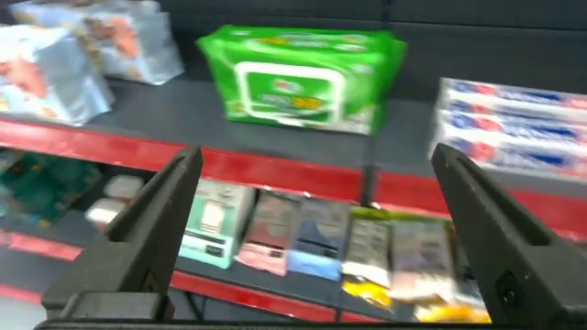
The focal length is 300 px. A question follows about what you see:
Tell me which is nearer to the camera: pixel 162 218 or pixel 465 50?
pixel 162 218

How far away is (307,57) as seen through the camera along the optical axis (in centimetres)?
30.3

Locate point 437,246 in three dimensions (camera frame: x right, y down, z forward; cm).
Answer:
(29.8, 16.6, 62.5)

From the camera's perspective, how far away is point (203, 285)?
2.274 feet

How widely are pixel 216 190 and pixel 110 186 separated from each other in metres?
0.305

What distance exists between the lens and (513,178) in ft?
0.985

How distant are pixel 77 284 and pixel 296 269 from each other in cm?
63.9

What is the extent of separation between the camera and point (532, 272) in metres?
0.071

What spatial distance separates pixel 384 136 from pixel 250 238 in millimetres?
452

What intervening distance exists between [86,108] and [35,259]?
1.013 metres

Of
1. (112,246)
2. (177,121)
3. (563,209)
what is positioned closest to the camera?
(112,246)

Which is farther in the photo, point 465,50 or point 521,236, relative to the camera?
point 465,50

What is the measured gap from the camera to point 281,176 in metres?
0.347

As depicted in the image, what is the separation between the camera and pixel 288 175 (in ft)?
1.129

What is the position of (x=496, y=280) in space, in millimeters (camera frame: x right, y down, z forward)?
(58, 32, 86)

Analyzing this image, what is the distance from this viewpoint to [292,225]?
0.715 metres

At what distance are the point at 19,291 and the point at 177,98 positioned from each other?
107.9 cm

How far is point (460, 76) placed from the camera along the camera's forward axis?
0.458m

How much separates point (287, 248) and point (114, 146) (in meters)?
0.415

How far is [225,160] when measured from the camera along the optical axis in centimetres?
35.7

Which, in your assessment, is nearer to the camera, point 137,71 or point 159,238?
point 159,238

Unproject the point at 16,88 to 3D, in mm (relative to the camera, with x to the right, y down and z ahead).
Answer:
(-338, -94, 377)

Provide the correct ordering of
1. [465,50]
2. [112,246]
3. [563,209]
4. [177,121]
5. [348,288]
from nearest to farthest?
[112,246] → [563,209] → [177,121] → [465,50] → [348,288]
